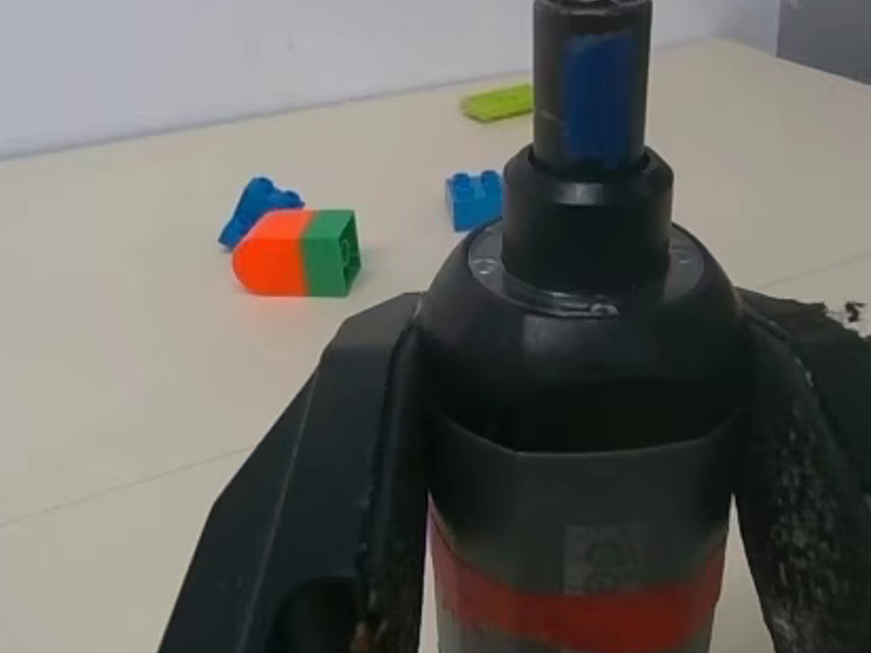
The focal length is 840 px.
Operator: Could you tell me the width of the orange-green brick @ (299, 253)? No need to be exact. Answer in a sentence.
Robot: The orange-green brick @ (299, 253) is approximately 6 cm in width.
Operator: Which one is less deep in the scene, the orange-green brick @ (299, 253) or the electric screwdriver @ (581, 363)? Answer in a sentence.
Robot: Weighing the orange-green brick @ (299, 253) against the electric screwdriver @ (581, 363) for camera distance, the nearer is the electric screwdriver.
